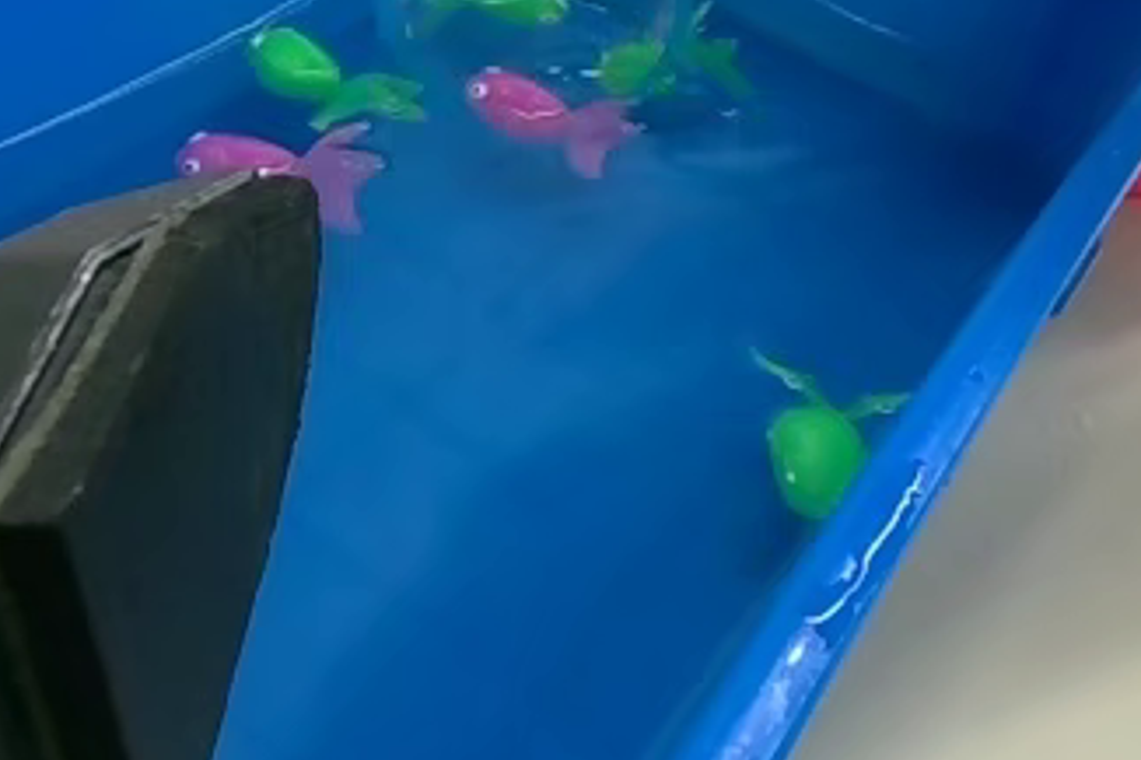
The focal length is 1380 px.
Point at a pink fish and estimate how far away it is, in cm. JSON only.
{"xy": [512, 99], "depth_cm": 31.8}
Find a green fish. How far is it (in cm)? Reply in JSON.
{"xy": [817, 446], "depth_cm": 25.6}
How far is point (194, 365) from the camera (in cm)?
7.2
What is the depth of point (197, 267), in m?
0.073
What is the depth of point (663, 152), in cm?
32.9
